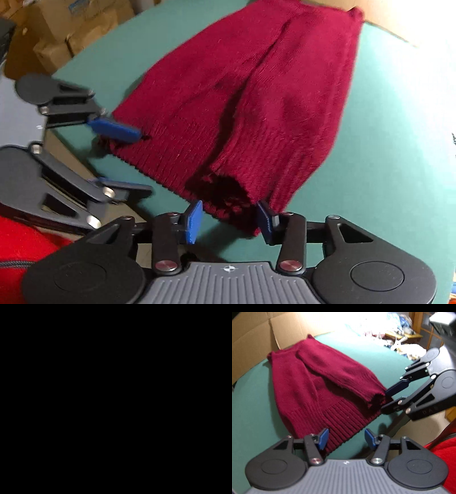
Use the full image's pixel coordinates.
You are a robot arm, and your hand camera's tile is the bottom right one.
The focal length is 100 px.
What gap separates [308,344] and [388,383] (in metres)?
0.348

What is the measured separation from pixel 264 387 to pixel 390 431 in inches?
15.11

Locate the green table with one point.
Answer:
(252, 409)

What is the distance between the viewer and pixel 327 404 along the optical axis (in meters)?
0.199

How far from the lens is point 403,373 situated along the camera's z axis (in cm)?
27.7

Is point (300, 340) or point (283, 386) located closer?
point (283, 386)

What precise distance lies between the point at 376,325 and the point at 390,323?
0.154 meters

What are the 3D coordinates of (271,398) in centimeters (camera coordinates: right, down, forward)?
(-20.5, -1.5, 23.4)

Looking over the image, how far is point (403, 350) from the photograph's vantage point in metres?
0.484

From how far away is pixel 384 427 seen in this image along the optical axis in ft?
0.581

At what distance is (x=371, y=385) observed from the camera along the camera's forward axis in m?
0.212

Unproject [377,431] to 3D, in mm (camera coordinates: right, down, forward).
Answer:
(54, 47, 173)

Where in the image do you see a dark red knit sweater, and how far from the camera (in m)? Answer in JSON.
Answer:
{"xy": [316, 379], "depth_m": 0.235}

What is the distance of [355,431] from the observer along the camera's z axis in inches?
6.66

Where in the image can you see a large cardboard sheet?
[252,340]

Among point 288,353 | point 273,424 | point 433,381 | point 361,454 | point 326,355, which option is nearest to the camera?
point 433,381

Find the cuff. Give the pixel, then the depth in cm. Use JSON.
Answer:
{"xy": [377, 398], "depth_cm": 19.0}

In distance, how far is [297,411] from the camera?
17.5 cm

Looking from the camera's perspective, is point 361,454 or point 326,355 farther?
point 326,355

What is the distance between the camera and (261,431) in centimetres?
17.4

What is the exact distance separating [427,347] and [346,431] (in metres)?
1.906
